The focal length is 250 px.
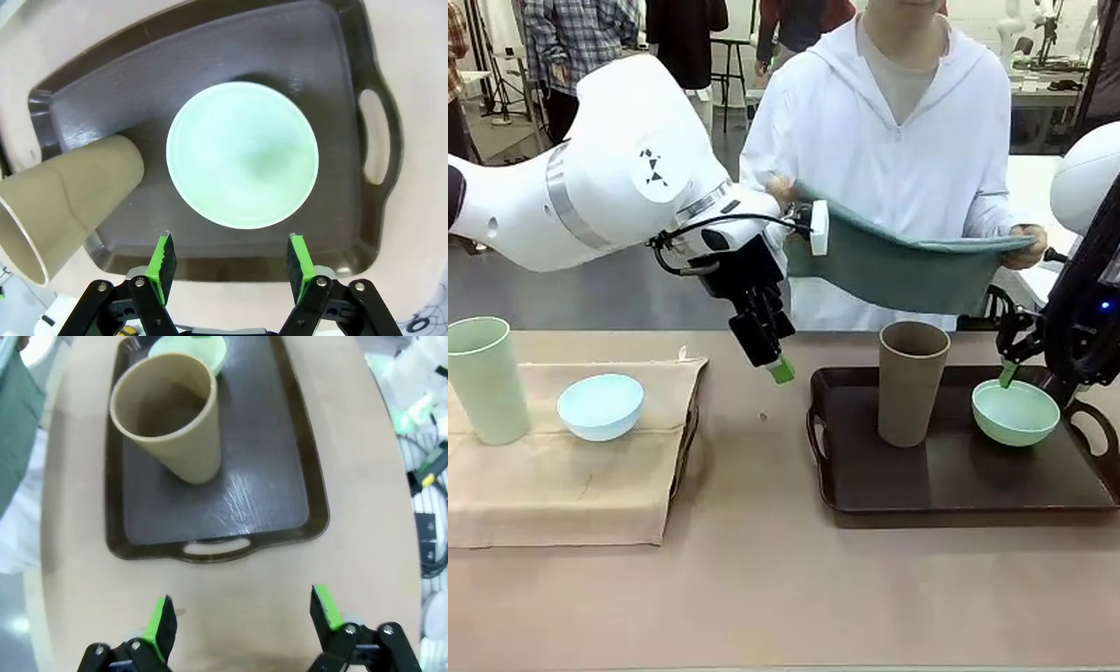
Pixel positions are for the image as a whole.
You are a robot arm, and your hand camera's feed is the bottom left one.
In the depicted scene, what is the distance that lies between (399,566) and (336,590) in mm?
108

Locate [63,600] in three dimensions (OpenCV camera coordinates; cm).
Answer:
(-25.4, 12.8, 31.8)

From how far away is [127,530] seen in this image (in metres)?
0.326

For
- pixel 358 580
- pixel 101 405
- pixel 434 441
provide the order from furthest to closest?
pixel 434 441 > pixel 101 405 > pixel 358 580

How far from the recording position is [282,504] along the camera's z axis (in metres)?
0.320

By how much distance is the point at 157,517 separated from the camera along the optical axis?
327 mm

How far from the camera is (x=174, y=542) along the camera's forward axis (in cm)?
32.2

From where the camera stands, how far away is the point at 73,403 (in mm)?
362

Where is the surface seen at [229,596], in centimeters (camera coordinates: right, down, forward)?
(0.1, 10.1, 31.1)

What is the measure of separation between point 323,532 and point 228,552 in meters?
0.128

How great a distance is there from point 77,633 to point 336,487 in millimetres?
437

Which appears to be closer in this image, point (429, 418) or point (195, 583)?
point (195, 583)

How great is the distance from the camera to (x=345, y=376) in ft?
1.138

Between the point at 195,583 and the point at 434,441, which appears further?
the point at 434,441

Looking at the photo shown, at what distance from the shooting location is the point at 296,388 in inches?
12.93

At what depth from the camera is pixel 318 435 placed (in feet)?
1.097
